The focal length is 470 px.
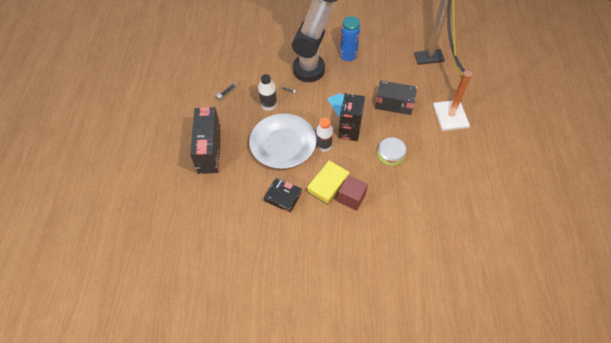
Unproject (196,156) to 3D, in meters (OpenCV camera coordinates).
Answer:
(-0.305, -0.043, 1.331)

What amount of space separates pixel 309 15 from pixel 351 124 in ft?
1.122

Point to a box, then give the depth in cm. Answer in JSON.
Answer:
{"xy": [395, 97], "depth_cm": 146.8}

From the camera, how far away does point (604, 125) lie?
4.866 ft

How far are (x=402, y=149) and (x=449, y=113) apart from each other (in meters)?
0.216

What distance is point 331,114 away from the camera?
4.995 ft

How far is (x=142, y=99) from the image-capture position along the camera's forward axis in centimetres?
156.9

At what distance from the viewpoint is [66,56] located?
5.496ft

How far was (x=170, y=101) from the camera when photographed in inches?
61.51

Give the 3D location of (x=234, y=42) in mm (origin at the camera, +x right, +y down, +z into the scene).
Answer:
(-253, -463, 1699)

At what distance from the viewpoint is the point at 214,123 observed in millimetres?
1382

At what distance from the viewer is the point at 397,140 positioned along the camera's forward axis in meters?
1.423

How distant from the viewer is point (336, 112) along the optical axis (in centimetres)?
152.5

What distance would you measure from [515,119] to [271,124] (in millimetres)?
772

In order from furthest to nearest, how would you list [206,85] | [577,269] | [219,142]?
[206,85] > [219,142] > [577,269]

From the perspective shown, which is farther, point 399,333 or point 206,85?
point 206,85

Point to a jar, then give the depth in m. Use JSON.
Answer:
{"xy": [350, 38], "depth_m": 1.547}

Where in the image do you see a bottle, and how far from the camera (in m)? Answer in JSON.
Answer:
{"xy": [324, 135], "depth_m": 1.378}

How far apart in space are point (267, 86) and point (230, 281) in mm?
594

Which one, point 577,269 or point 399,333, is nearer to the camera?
point 399,333

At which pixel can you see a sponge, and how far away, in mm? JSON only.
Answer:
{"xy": [328, 182], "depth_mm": 1353}
